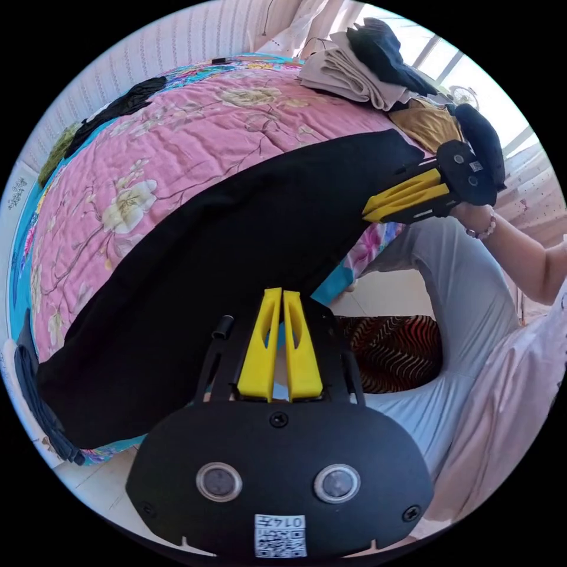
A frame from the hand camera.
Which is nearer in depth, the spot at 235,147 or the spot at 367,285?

The spot at 235,147.

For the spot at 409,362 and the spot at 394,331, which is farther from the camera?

The spot at 394,331.

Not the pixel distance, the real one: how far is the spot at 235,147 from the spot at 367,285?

Roughly 41.9 inches.

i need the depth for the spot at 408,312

Roughly 43.2 inches.

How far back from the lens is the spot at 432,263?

Roughly 13.6 inches.

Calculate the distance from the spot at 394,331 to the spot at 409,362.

Roughly 3.5 inches.

